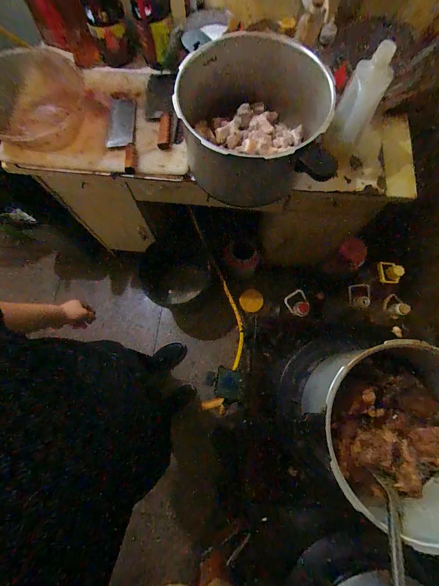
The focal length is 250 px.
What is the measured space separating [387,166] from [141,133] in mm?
765

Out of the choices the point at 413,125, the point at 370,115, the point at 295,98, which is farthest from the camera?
the point at 413,125

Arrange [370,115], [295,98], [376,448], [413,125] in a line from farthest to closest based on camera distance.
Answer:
[413,125] → [295,98] → [370,115] → [376,448]

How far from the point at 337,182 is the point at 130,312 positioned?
1200 mm

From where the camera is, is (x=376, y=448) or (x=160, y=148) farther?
(x=160, y=148)

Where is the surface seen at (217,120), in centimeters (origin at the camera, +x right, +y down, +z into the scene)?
(-0.5, -48.3, 70.3)

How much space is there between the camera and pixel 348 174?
737 millimetres

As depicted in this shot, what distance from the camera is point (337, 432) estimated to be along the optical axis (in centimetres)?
54.8

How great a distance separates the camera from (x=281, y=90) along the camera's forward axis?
2.170 feet

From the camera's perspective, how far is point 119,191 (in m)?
0.815

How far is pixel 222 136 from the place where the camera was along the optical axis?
2.227 ft

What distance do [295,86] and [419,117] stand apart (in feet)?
1.505

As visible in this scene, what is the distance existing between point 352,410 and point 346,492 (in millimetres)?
169

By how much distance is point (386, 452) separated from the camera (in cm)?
52.1

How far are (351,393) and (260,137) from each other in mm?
673

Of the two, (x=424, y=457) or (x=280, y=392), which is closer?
(x=424, y=457)

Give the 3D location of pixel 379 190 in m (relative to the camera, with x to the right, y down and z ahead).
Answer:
(0.471, -0.302, 0.739)

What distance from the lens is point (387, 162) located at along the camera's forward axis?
77.3 cm

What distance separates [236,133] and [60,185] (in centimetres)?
56.1

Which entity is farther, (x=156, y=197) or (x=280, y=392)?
(x=156, y=197)

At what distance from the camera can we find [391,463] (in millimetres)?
509

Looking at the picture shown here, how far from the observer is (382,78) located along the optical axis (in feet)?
1.798

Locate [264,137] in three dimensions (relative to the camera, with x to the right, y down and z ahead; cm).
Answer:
(11.9, -41.0, 66.1)
